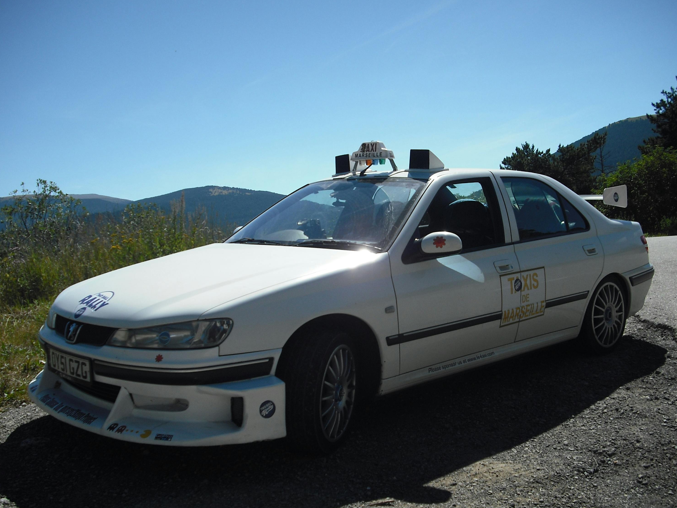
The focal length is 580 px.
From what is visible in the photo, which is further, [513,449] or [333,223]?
[333,223]

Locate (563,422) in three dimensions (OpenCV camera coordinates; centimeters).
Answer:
(140, 105, 355)

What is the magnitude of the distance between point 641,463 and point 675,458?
196 mm

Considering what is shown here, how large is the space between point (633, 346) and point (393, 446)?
299 cm

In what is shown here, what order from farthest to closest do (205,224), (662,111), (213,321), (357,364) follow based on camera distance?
(662,111)
(205,224)
(357,364)
(213,321)

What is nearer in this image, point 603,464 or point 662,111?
point 603,464

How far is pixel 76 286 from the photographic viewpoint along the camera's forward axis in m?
3.51

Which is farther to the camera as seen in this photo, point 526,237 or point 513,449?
point 526,237

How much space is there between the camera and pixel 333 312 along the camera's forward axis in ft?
9.94

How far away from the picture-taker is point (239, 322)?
109 inches

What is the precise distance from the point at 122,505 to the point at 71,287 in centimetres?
144

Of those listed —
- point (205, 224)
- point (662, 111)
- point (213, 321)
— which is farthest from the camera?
point (662, 111)

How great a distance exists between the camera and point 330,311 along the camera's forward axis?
3019 mm

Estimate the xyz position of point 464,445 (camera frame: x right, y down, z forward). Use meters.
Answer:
(0.72, 1.10, 3.27)

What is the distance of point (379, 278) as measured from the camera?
328 cm

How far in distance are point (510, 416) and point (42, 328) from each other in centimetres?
294

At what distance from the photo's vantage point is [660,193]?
23524 mm

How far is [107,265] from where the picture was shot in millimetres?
7993

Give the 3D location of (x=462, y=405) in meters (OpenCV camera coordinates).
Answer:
(0.85, 1.03, 3.89)

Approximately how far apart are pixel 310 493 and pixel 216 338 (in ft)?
2.83

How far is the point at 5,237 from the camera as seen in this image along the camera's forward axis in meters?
11.2

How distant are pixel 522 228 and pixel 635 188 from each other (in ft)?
74.8

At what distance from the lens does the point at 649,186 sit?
23629 mm
